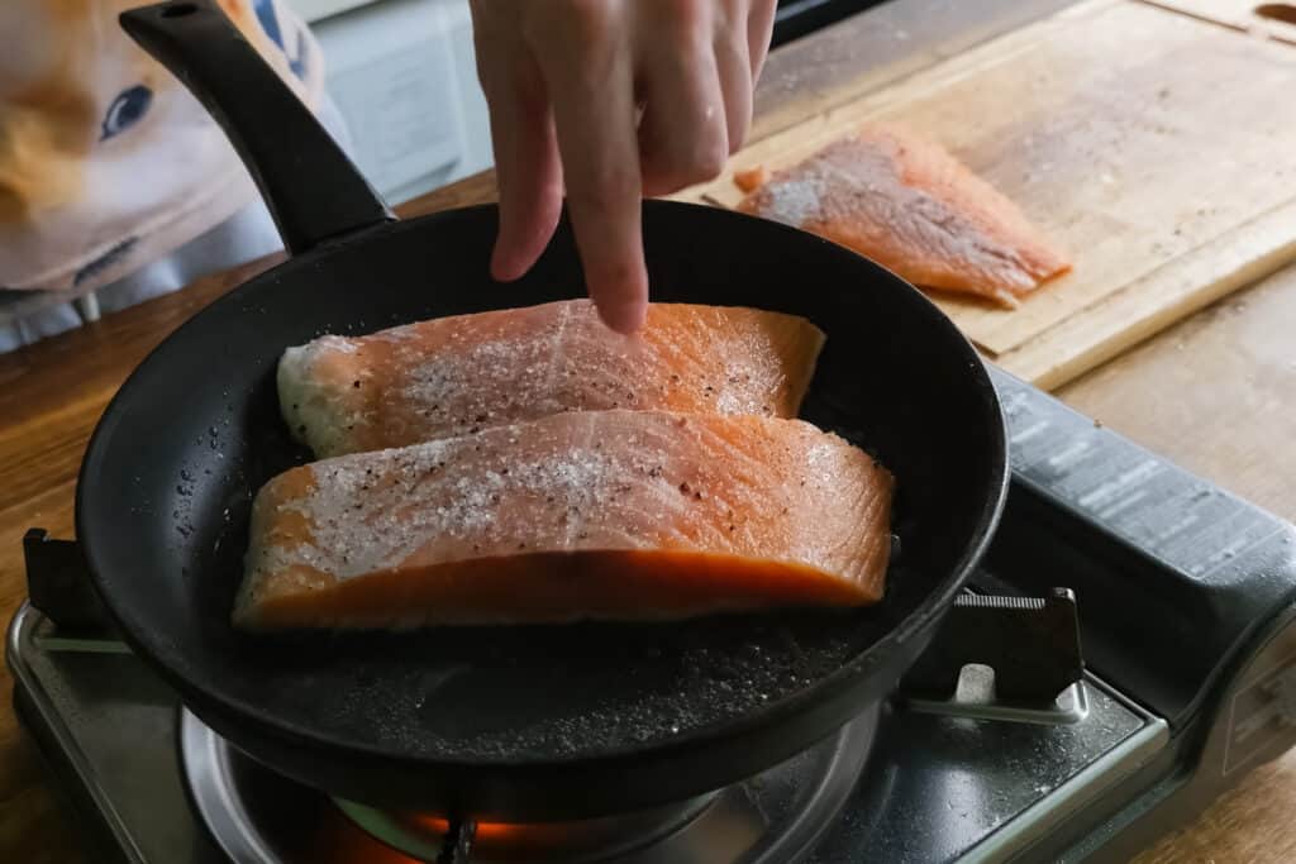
range to the pan rim: 18.4 inches
the raw salmon fillet at (571, 525) depth: 22.7 inches
real distance the pan rim at (581, 758) to the raw salmon fillet at (571, 525): 4.7 inches
camera depth of the spot at pixel (749, 388): 25.8 inches
the spot at pixel (1052, 667) depth: 22.5 inches
the spot at pixel (1095, 644) camera depth: 23.8 inches
